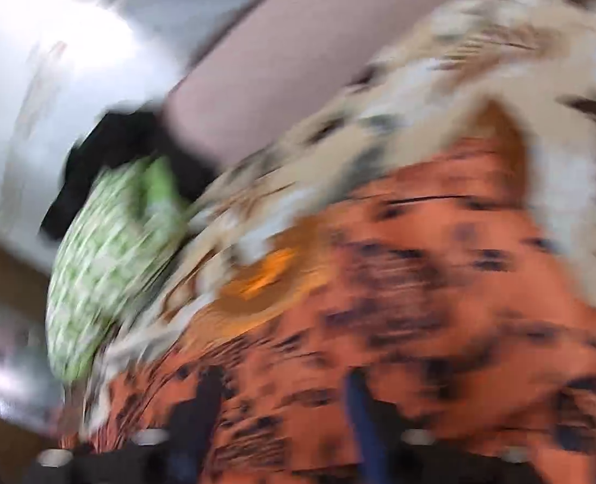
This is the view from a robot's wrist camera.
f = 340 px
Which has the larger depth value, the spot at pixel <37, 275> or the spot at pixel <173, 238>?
spot at pixel <37, 275>
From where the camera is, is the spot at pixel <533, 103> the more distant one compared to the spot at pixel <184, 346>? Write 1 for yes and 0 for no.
0
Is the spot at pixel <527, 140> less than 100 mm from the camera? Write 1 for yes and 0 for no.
0
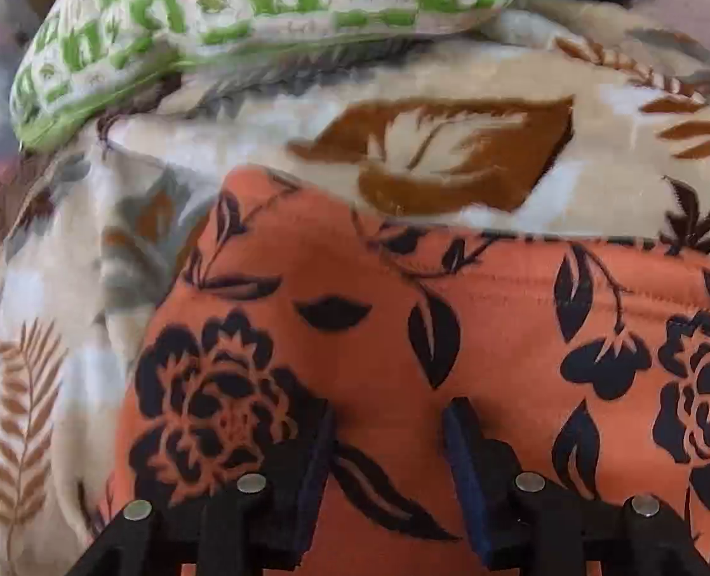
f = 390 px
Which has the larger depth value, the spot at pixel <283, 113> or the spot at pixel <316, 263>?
spot at pixel <283, 113>
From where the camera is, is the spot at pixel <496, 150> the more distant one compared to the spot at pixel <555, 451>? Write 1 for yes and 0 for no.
1
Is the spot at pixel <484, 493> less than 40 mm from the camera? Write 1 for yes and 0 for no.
0
